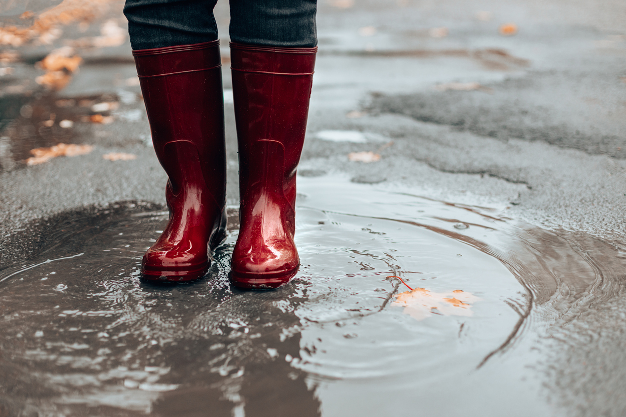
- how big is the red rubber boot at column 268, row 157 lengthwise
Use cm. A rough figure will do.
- Measured end to end, the red rubber boot at column 268, row 157 is approximately 32 centimeters.
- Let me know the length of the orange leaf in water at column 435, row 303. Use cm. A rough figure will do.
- Based on the photo, the length of the orange leaf in water at column 435, row 303 is estimated at 11 centimeters.
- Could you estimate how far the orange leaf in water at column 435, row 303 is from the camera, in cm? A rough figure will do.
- The range from the camera to the orange leaf in water at column 435, row 303 is 89 centimeters.
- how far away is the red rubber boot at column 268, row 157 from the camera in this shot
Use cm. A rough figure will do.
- Along the camera's viewing axis, the red rubber boot at column 268, row 157 is 95 centimeters out.
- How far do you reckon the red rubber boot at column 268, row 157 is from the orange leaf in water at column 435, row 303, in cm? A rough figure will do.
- The orange leaf in water at column 435, row 303 lies at a distance from the red rubber boot at column 268, row 157 of about 29 centimeters.
